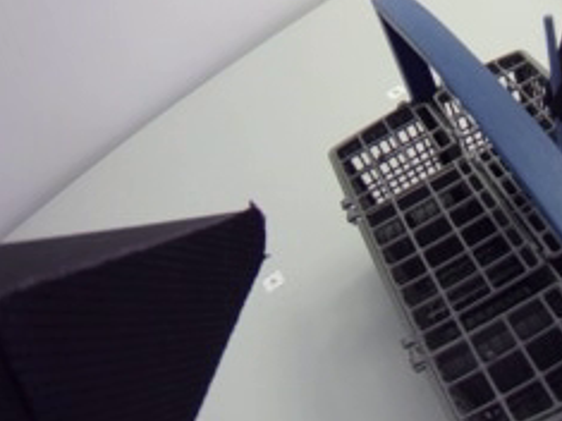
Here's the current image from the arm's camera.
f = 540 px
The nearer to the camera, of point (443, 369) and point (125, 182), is point (443, 369).
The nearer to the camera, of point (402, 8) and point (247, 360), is point (402, 8).
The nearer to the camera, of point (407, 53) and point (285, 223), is point (407, 53).
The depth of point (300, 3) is 0.75 m.
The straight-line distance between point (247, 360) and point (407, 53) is 0.28 m.
